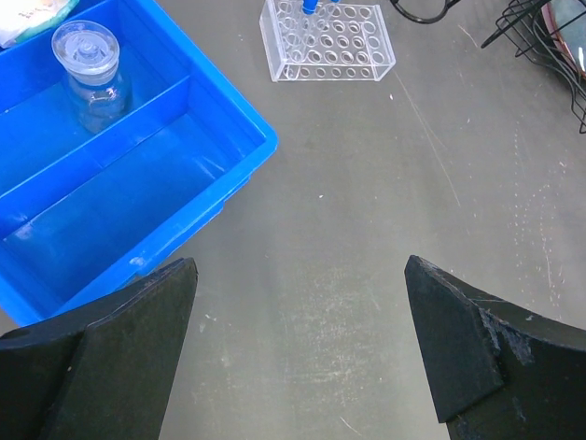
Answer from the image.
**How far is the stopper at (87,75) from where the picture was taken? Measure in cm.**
Approximately 23.4 centimetres.

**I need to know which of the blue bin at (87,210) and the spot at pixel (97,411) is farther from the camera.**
The blue bin at (87,210).

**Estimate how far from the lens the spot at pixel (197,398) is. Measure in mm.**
Approximately 292 millimetres.

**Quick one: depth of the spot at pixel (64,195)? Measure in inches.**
Approximately 11.3 inches.

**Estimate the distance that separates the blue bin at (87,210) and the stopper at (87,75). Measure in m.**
Approximately 0.109 metres.

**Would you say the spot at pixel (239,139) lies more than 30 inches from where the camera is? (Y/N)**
N.

